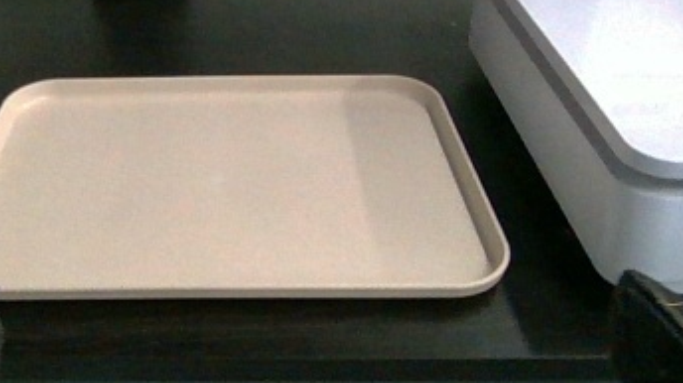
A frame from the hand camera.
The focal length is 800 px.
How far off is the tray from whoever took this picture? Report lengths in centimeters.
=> ~48 centimetres.
